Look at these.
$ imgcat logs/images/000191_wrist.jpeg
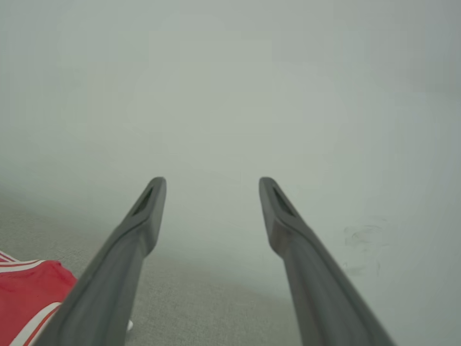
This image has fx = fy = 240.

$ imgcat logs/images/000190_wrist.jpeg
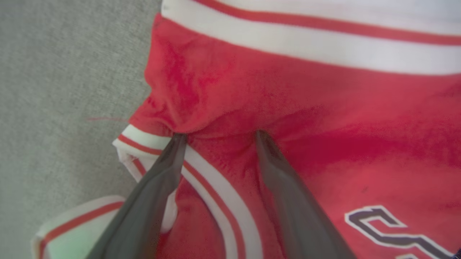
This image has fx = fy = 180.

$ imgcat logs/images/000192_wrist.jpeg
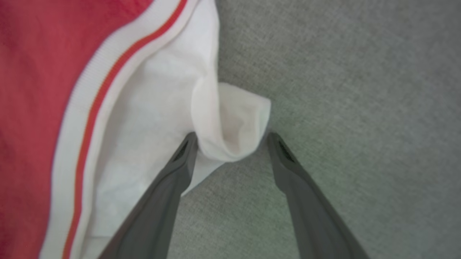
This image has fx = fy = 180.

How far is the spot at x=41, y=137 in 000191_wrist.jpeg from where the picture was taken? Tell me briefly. Depth: 55.2 cm.
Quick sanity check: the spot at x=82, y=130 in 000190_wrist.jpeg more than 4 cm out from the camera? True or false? true
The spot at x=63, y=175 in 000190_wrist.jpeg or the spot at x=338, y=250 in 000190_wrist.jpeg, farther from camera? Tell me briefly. The farther one is the spot at x=63, y=175 in 000190_wrist.jpeg.
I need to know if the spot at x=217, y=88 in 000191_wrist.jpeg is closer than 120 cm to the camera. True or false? true
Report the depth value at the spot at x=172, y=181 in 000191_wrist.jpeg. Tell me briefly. It's 55.9 cm away.
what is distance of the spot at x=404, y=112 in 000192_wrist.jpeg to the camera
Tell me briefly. Close to 8.9 cm.
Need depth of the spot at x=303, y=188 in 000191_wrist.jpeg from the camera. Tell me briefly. About 55.2 cm.
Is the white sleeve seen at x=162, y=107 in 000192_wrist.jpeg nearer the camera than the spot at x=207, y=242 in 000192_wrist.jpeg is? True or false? true
